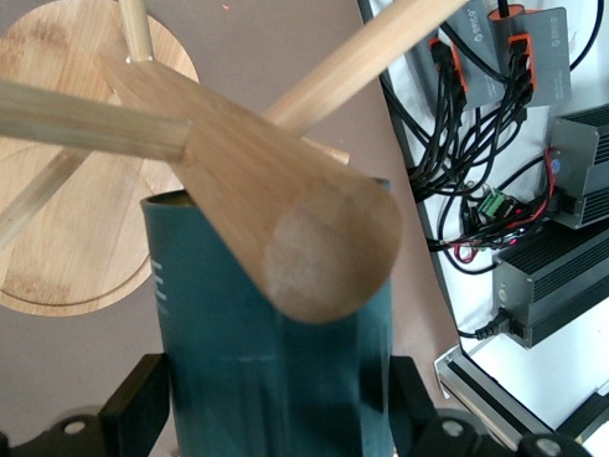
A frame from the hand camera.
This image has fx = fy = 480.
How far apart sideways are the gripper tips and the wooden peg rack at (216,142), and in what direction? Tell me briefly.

Best guess: 0.4 inches to the left.

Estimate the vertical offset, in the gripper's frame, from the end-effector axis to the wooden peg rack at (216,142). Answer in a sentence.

Shift 3.2 inches up to line up.

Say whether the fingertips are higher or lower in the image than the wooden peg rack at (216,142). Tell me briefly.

In the image, the fingertips appear lower than the wooden peg rack at (216,142).

